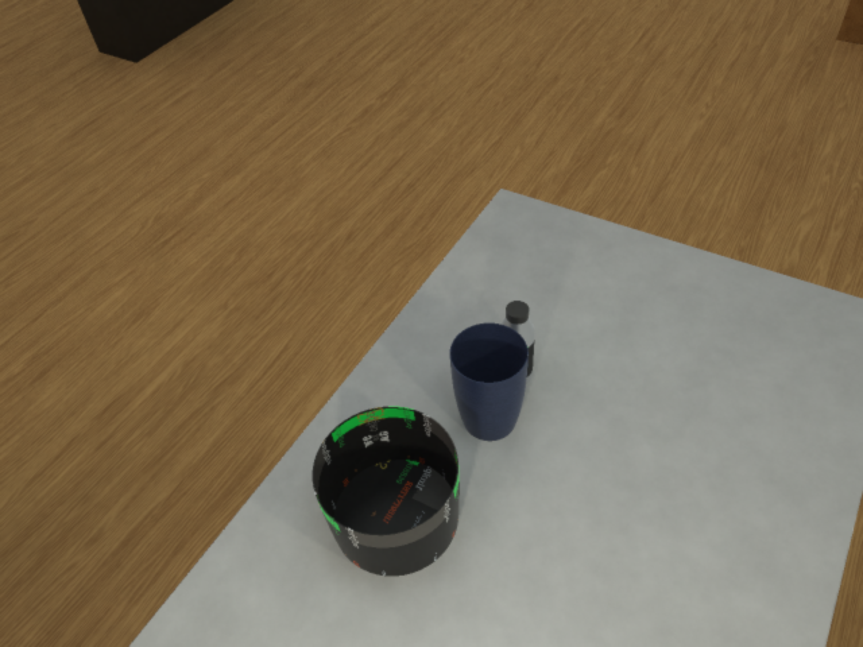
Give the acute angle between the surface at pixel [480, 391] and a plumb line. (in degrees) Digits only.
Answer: 1
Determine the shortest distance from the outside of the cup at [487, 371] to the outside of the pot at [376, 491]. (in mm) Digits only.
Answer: 55
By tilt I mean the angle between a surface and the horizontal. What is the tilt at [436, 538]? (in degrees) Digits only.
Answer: 88
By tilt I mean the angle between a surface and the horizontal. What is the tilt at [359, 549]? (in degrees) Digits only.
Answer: 88
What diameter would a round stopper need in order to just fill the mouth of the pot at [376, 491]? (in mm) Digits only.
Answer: 162
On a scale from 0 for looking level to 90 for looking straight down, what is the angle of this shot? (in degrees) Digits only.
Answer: 48
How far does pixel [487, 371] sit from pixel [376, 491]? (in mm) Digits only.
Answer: 214
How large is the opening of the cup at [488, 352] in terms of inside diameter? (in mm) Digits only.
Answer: 93
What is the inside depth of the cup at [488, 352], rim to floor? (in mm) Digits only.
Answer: 139
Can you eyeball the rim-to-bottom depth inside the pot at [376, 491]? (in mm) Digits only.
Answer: 113
